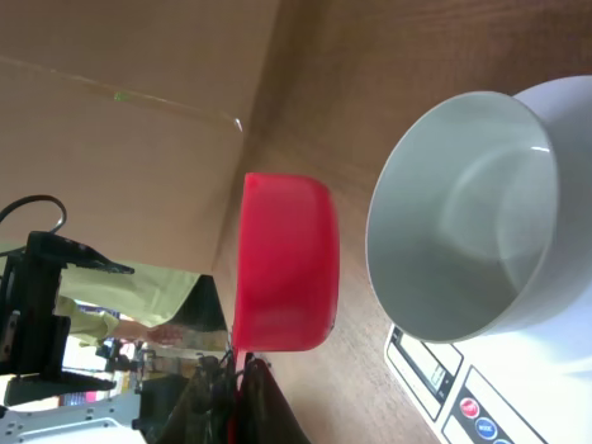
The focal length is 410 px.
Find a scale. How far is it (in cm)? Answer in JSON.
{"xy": [535, 391], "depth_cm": 20.1}
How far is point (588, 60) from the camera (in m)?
0.227
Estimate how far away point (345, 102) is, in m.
0.510
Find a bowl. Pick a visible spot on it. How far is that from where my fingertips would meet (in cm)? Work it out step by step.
Where the fingertips would meet: at (238, 379), depth ≈ 9.5 cm
Bowl: at (489, 216), depth ≈ 22.1 cm
Forward = object depth - fingertip depth = 22.1 - 9.5 = 12.6 cm
Right of the fingertips ≈ 13.5 cm
Down from the fingertips ≈ -4.1 cm
Total distance = √(forward² + right² + down²) = √(12.6² + 13.5² + (-4.1)²) = 18.9 cm
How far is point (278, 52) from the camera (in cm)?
83.8
